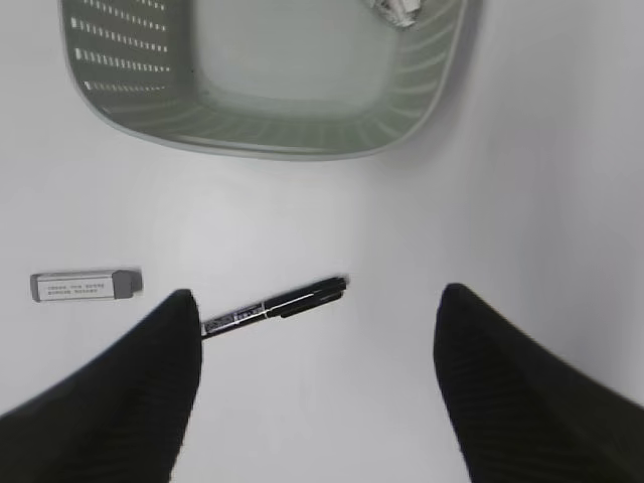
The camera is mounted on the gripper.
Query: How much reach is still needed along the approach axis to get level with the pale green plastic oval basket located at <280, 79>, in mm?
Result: ~184 mm.
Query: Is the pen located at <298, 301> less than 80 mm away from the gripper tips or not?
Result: No.
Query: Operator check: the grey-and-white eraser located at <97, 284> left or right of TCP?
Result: Left.
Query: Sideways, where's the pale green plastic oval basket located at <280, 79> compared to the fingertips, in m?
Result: 0.018 m to the left.
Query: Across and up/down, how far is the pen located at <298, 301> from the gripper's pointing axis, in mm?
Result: 10 mm to the left / 89 mm down.
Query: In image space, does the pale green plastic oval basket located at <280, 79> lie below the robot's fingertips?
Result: No.
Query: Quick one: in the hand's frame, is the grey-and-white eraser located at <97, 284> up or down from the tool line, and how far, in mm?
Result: 79 mm down.
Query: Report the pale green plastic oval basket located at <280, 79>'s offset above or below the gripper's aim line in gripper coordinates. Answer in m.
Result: 0.032 m up.
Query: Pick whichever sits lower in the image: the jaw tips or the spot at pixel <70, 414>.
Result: The spot at pixel <70, 414>.
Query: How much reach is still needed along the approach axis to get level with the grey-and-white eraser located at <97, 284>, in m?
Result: ~0.152 m.
